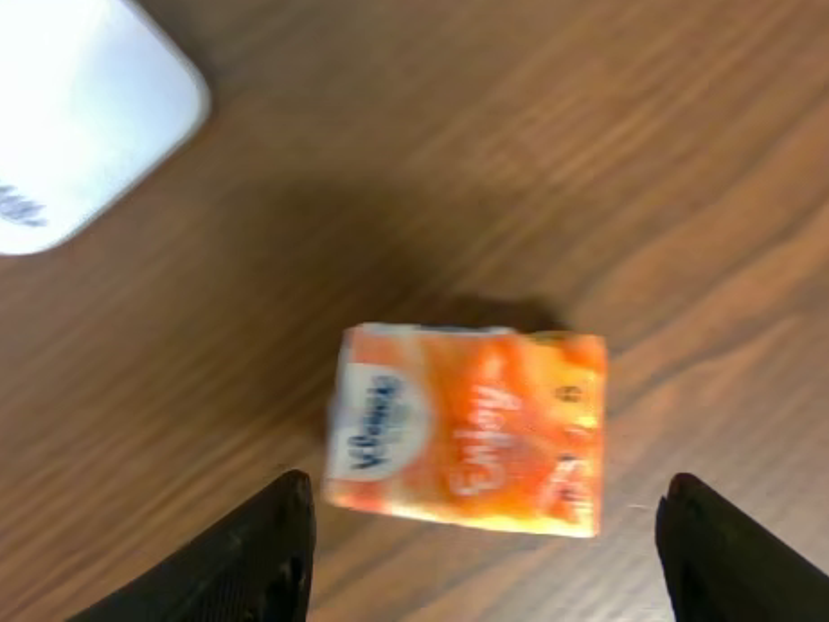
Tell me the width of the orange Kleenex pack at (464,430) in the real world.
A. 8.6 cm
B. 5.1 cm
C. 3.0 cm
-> B.
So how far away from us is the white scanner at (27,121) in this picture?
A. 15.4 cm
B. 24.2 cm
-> A.
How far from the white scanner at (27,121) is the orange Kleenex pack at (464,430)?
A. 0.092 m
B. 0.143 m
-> B.
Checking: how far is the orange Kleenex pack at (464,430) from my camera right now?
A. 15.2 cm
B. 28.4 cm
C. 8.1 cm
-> A.
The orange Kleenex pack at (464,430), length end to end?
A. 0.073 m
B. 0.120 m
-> A.
